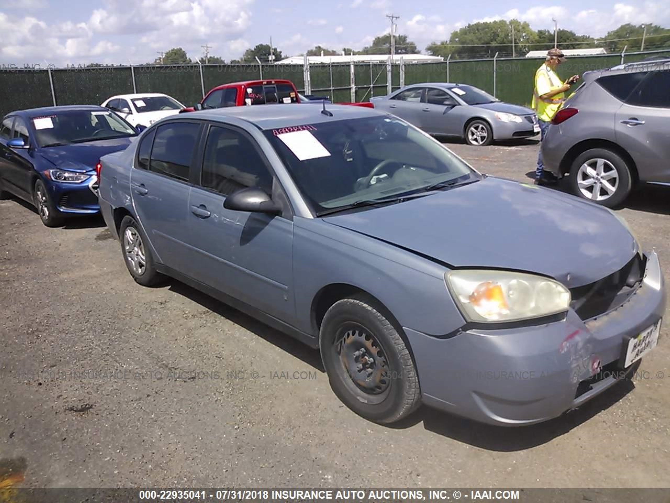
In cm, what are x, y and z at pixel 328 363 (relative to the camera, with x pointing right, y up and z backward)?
(-4, -64, -336)

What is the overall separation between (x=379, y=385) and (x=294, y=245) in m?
0.92

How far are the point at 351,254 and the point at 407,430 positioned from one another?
39.5 inches

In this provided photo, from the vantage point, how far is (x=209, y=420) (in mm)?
3367

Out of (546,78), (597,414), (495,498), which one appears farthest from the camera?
(546,78)

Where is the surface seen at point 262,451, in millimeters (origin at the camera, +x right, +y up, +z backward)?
(-384, -1050, -3074)

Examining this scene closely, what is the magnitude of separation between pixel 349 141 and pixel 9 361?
2927mm

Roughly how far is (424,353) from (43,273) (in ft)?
16.1

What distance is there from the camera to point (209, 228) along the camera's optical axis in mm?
4059

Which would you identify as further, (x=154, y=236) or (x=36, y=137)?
(x=36, y=137)

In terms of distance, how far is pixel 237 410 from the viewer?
11.3 ft

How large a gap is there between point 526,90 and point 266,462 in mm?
22803

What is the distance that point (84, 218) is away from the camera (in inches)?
338

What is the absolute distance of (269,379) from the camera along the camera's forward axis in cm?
377

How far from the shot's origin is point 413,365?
9.34 feet

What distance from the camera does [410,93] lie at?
15016mm

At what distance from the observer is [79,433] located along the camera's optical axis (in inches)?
131

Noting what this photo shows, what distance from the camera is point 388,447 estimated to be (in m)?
3.02

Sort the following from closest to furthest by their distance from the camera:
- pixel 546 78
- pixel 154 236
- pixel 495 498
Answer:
pixel 495 498 → pixel 154 236 → pixel 546 78

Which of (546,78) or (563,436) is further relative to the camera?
(546,78)

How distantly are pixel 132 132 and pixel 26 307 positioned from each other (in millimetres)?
4572

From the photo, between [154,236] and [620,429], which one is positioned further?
[154,236]

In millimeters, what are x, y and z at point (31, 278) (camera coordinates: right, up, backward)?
(-3137, -279, -6027)
